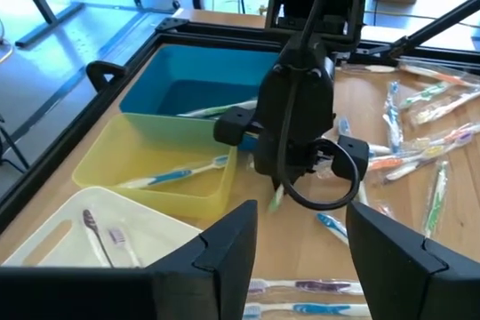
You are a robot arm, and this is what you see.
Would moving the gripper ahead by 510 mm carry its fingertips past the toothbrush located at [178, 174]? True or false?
true
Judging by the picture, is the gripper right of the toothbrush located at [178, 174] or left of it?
right
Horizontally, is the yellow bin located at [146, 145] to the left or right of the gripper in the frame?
left
